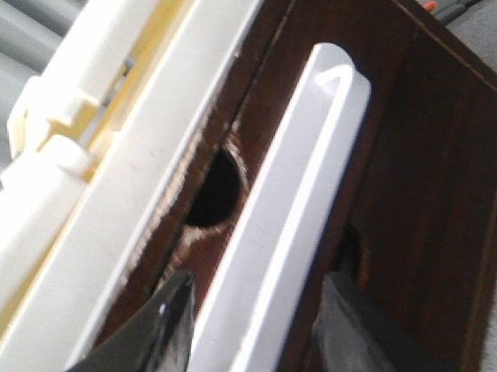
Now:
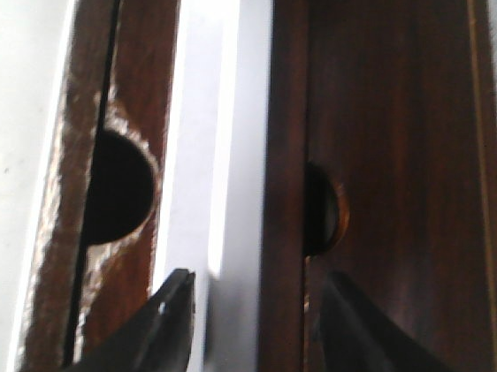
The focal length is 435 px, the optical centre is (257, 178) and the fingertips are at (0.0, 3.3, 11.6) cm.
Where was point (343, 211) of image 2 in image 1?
[365, 272]
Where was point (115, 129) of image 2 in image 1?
[228, 150]
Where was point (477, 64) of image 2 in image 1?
out of view
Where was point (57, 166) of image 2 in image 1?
[186, 163]
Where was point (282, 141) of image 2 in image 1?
[338, 202]
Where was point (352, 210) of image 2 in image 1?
[371, 273]
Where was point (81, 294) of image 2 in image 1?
[171, 257]
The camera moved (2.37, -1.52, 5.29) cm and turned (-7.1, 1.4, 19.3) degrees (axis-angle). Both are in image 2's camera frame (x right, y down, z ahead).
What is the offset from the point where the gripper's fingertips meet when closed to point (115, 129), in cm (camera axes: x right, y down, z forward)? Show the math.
Match in image 1: (228, 150)
Lens distortion: small
Corrected for the turn = (228, 150) rotated by (7.1, -1.4, -19.3) degrees = (200, 109)
Shift in x = 200 - 115 = 85 px
Pixels from centre = 200 - 257 = -57 px
Depth = (focal length × move right - pixels from centre × move ahead) / shift = (435 × 2.37 - (-57) × 5.29) / 85 = (1030.95 - (-301.53)) / 85 = 1332.48 / 85 = 15.7 cm
Right of the camera = (x - centre x) × depth / focal length = (115 - 257) × 15.7 / 435 = -5.1 cm
Down from the camera = (y - centre y) × depth / focal length = (129 - 178) × 15.7 / 435 = -1.8 cm
From the fingertips = (right, down, depth) - fingertips = (-5.1, -1.8, 15.7) - (0.0, 3.3, 11.6) = (-5.1, -5.1, 4.1) cm
Between the fingers? no
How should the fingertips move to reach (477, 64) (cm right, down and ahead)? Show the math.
Match in image 1: out of view, so can't triangulate
Estimated depth ≈ 23.9 cm
Right of the camera = (x - centre x) × depth / focal length = (477 - 257) × 23.9 / 435 = 12.1 cm
Down from the camera = (y - centre y) × depth / focal length = (64 - 178) × 23.9 / 435 = -6.3 cm
From the fingertips = (right, down, depth) - fingertips = (12.1, -6.3, 23.9) - (0.0, 3.3, 11.6) = (12.1, -9.6, 12.3) cm
Between the fingers? no
